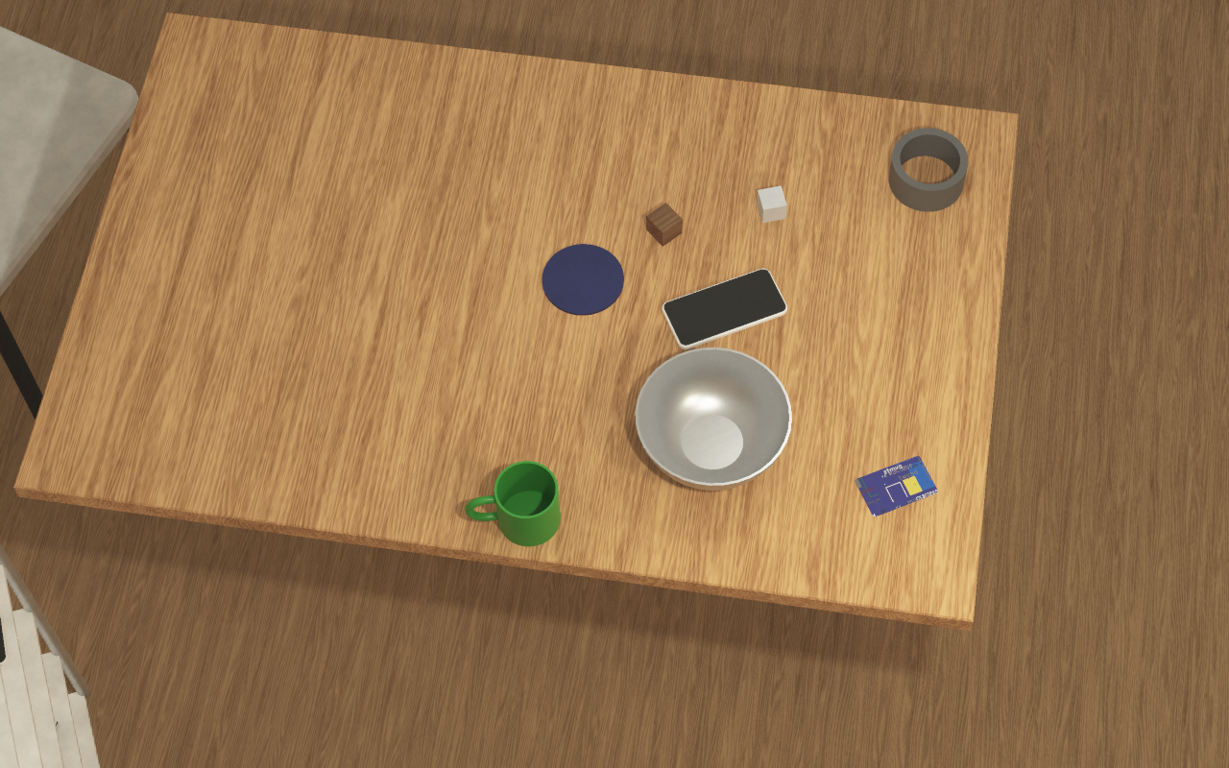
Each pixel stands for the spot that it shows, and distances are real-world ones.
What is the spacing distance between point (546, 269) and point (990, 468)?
105.1 centimetres

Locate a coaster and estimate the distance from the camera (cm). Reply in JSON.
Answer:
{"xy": [583, 279], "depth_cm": 280.5}

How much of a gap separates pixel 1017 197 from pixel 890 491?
1284mm

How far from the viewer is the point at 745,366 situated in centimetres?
268.2

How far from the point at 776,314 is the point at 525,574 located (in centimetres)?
87.8

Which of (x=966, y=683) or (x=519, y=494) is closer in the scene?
(x=519, y=494)

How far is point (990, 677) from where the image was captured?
338.9 centimetres

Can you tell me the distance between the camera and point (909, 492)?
265.8 cm

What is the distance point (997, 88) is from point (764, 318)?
1322mm

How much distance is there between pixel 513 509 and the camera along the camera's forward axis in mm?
2652

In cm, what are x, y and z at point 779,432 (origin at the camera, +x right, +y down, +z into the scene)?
(19.6, 5.8, 265.6)

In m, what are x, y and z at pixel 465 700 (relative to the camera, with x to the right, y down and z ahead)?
(-0.226, 0.480, 3.386)

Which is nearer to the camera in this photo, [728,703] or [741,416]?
[741,416]

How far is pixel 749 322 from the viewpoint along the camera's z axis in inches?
108.90

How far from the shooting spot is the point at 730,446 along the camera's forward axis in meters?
2.69

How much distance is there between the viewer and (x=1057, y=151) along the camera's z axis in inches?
151.67

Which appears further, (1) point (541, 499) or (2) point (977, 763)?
(2) point (977, 763)

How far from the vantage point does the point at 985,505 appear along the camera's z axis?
138.92 inches

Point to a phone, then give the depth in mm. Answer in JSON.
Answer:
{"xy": [724, 308], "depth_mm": 2776}
